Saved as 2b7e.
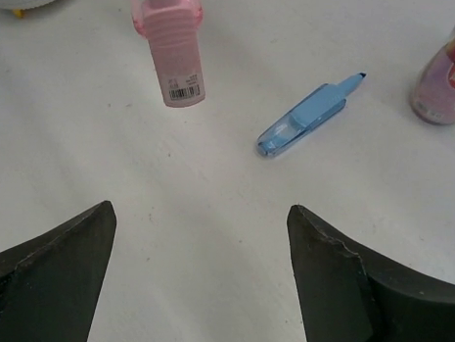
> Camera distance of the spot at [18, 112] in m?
0.362 m
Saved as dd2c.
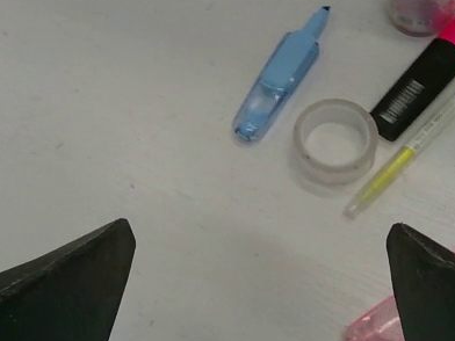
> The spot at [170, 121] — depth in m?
0.321 m
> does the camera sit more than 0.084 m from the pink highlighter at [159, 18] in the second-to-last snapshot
yes
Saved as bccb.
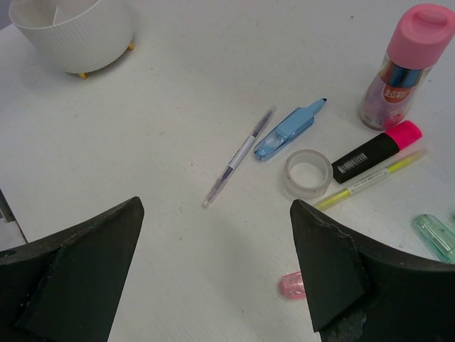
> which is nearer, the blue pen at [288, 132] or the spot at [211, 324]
the spot at [211, 324]
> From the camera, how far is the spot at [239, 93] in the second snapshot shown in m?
0.316 m
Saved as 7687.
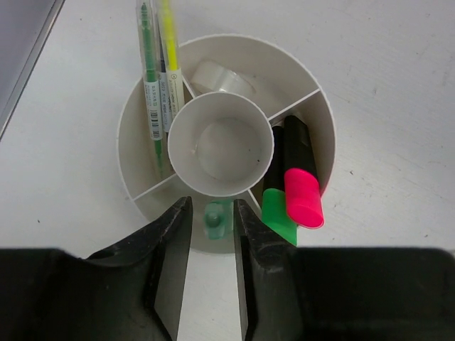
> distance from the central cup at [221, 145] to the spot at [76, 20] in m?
0.205 m
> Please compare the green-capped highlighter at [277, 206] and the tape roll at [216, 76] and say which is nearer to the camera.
the green-capped highlighter
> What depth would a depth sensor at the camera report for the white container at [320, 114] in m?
0.194 m
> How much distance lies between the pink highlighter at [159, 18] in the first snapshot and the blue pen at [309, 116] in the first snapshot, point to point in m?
0.200 m
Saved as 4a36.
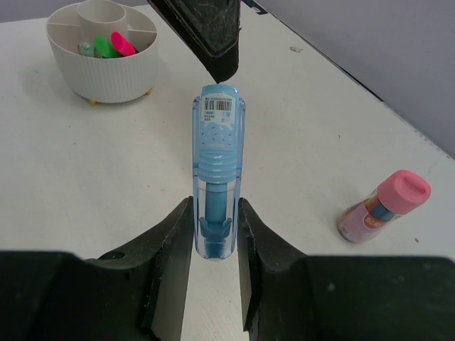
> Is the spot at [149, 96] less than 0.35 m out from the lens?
no
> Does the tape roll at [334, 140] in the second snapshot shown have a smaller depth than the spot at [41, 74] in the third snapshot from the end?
yes
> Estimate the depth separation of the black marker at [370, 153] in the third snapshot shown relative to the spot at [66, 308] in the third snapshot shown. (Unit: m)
0.213 m
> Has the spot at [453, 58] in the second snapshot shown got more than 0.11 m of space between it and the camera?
yes
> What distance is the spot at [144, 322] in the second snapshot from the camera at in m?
0.269 m
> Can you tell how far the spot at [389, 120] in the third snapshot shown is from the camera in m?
0.300 m
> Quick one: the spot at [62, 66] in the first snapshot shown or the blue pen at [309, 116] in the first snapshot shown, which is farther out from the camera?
the spot at [62, 66] in the first snapshot shown
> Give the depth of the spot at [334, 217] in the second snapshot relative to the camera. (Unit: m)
0.266 m
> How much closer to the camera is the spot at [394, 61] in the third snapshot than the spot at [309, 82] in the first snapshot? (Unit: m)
0.103 m
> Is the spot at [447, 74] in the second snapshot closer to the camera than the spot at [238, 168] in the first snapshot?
yes
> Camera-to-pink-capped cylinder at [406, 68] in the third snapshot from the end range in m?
0.242 m
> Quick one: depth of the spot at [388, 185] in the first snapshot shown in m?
0.302 m
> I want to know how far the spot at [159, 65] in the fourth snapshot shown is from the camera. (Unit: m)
0.171 m
